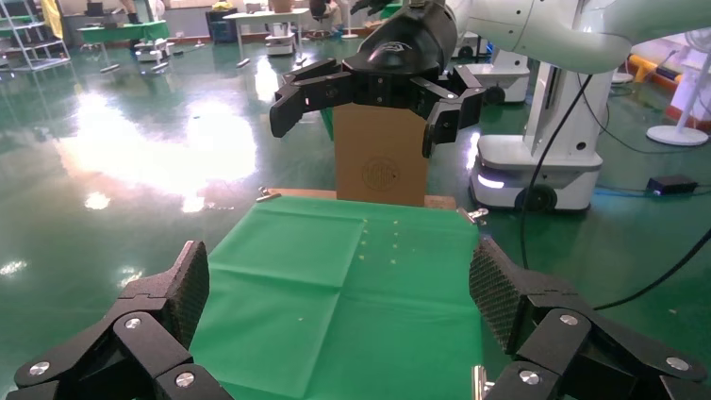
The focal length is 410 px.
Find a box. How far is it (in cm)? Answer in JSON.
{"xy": [382, 164], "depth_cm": 144.5}
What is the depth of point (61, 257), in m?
1.84
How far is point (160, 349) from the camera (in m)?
0.10
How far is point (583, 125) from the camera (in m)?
1.67
